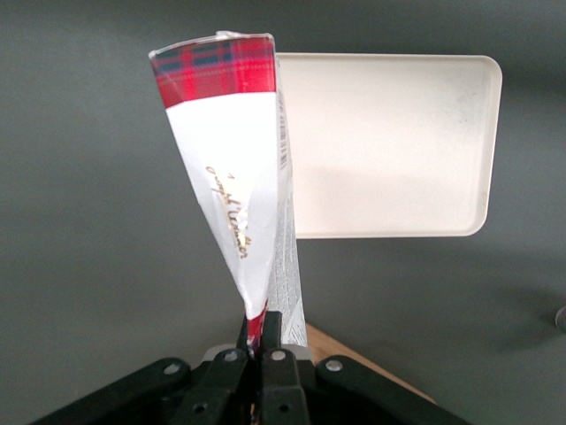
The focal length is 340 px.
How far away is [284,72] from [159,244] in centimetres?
31.4

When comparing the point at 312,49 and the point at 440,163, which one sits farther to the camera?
the point at 440,163

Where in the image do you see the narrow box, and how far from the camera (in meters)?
[231, 169], 0.122 meters

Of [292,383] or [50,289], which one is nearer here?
[292,383]

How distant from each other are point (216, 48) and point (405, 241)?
481mm

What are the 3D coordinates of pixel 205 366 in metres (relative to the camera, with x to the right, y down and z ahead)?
(-0.028, 0.052, 0.119)

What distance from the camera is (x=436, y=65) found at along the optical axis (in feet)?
1.591

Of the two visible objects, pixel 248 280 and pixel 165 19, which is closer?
pixel 248 280

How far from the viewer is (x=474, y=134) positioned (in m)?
0.507

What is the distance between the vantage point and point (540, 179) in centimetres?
52.3

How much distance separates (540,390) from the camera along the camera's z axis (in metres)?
0.599

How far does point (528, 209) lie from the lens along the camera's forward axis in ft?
1.747

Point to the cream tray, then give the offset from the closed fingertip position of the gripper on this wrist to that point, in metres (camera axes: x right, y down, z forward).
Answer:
(389,150), offset (0.166, -0.150, 0.344)

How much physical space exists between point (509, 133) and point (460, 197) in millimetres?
116

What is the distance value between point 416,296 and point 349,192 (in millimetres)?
206

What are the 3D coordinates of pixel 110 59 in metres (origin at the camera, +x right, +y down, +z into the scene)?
(-0.242, -0.217, 0.469)

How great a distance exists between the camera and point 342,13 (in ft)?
1.539

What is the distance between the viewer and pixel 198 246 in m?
0.527

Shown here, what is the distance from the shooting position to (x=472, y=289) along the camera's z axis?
0.557 metres
